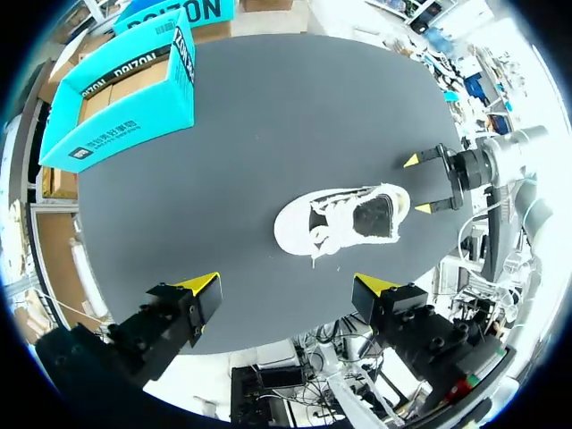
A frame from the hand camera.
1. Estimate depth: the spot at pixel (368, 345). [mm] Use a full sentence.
From where the picture was taken, the spot at pixel (368, 345) is about 844 mm away.
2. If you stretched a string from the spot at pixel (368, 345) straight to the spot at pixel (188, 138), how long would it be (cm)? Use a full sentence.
The real-world distance between the spot at pixel (368, 345) and the spot at pixel (188, 138) is approximately 128.0 cm.
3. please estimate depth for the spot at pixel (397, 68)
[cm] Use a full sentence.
Seen from the camera, the spot at pixel (397, 68) lies at a depth of 38.9 cm.
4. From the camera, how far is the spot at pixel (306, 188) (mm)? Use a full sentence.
Looking through the camera, the spot at pixel (306, 188) is about 331 mm away.
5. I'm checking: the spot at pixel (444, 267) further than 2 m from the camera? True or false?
False
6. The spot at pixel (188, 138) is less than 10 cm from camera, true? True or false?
False
